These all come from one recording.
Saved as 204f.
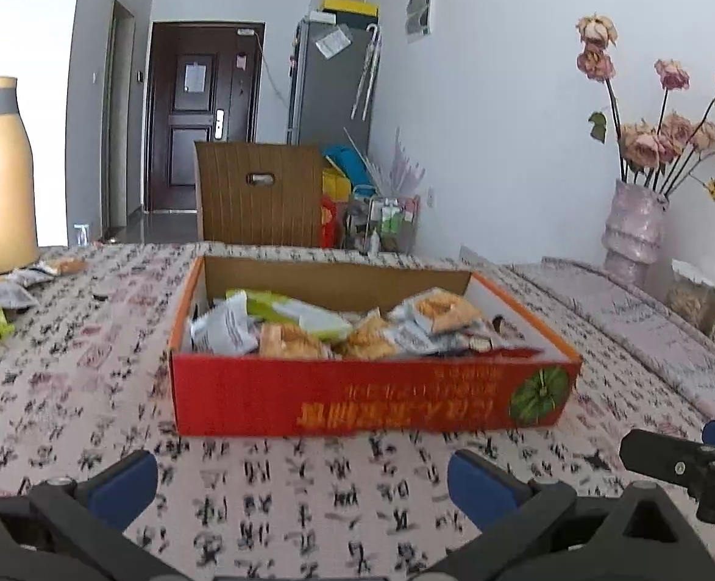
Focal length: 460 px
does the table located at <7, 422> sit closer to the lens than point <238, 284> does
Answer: yes
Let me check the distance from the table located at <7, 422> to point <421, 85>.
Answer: 237 centimeters
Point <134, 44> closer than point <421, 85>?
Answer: no
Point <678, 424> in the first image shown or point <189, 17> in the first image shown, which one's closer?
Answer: point <678, 424> in the first image shown
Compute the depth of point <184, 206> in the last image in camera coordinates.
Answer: 453 centimeters
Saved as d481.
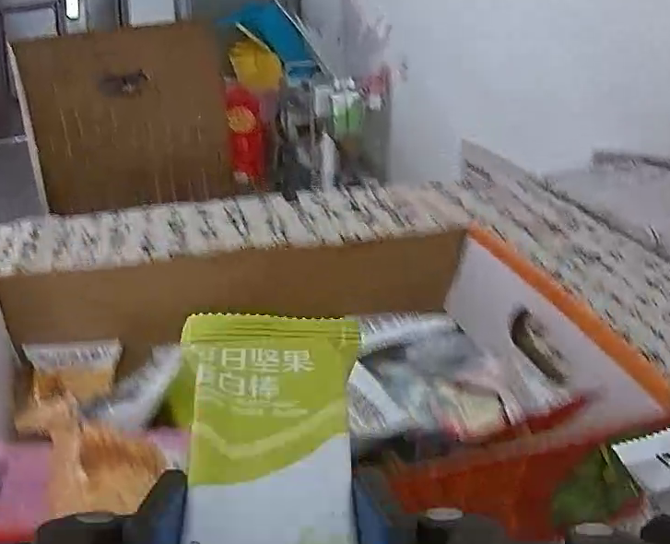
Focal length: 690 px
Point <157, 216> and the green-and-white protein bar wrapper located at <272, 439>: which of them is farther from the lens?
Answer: point <157, 216>
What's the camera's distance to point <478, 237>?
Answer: 46 centimeters
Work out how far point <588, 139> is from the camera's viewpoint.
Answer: 123 centimeters
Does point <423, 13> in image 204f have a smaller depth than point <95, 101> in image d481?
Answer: no
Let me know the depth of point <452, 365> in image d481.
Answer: 32 centimeters
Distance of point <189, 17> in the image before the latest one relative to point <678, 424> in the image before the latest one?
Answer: 500 centimeters
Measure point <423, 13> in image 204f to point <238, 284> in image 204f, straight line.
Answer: 226 centimeters
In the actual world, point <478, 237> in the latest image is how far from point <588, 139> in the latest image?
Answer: 89 centimeters
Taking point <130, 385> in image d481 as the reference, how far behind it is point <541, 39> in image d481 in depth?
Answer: 99 centimeters
